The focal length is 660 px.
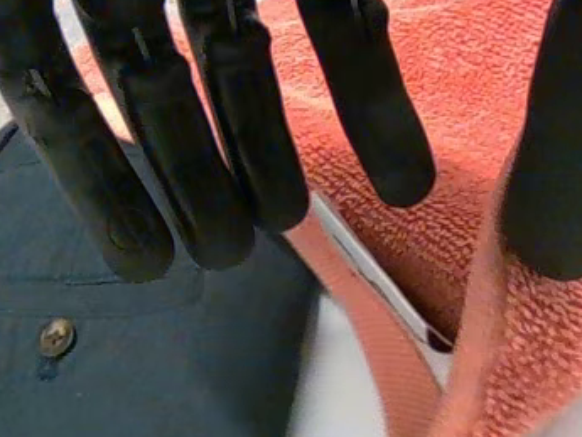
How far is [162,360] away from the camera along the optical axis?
0.213m

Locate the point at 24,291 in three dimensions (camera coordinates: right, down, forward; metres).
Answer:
(-0.105, 0.029, 0.264)

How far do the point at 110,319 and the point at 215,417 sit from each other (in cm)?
6.9

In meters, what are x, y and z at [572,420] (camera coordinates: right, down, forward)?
(0.061, 0.044, 0.137)

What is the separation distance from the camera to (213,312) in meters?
0.214

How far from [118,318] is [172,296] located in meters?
0.024

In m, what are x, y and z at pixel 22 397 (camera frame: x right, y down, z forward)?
(-0.097, 0.065, 0.236)

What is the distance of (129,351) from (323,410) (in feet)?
0.269

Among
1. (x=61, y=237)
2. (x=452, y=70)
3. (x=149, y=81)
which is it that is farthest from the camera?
(x=61, y=237)

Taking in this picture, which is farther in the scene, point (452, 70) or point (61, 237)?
point (61, 237)

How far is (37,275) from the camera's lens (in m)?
0.266

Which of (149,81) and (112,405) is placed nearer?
(149,81)

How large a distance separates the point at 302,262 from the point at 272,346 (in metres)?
0.030

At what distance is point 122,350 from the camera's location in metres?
0.226

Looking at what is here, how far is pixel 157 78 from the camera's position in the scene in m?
0.123

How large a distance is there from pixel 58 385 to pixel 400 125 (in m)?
0.158

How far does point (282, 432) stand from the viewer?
174 millimetres

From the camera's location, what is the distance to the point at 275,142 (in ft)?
0.436

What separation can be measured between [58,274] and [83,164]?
156 mm

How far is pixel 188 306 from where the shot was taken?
0.222 metres

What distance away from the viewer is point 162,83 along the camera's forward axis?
0.123 m

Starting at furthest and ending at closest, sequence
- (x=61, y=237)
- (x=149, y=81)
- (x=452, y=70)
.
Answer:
1. (x=61, y=237)
2. (x=452, y=70)
3. (x=149, y=81)
